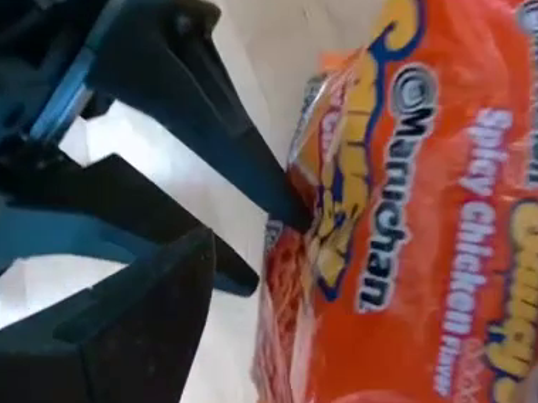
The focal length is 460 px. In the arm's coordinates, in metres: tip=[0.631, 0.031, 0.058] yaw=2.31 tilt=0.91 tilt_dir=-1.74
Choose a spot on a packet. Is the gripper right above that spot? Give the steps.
Packet: at (440, 196)
Going straight down, the gripper lands at: (451, 264)
Gap right in the picture ≈ 0.025 m, ignoring height (the point only appears left of the landing spot because of the viewpoint)
Gap up in the picture ≈ 0.005 m
Picture right, in the arm's axes = (cos(yaw), sin(yaw)) = (cos(2.31), sin(2.31)) = (-0.674, 0.739)
Picture up, in the arm's axes = (-sin(yaw), cos(yaw)) = (-0.739, -0.674)
Move = gap right * picture right + gap up * picture up = 0.025 * (-0.674, 0.739) + 0.005 * (-0.739, -0.674) = (-0.021, 0.015) m
Target = tip + move = (0.631, 0.031) + (-0.021, 0.015) = (0.610, 0.046) m
Length of the move = sqrt((-0.021)^2 + 0.015^2) = 0.026 m
Lined up (within 0.02 m)? 0.026 >= 0.02, so no
